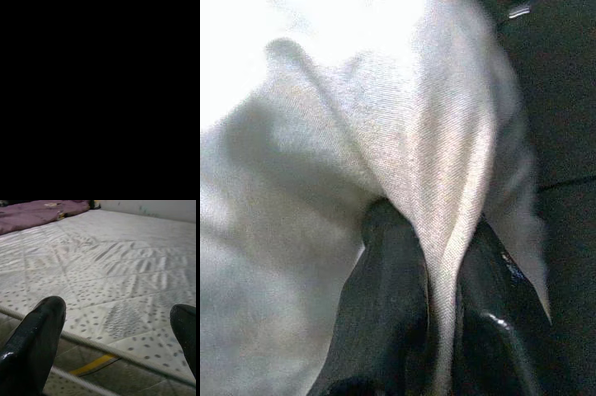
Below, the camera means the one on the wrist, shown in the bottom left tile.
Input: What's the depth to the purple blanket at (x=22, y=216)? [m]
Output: 0.895 metres.
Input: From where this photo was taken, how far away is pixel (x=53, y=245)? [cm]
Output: The camera is 62.5 centimetres from pixel (x=53, y=245).
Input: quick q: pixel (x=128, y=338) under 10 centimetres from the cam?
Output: No.
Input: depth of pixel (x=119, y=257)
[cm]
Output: The camera is 56.2 centimetres from pixel (x=119, y=257).
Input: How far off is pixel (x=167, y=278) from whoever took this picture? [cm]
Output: 45.2 centimetres, roughly.
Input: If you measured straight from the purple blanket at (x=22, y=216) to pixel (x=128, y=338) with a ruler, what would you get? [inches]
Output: About 35.9 inches, straight-line.
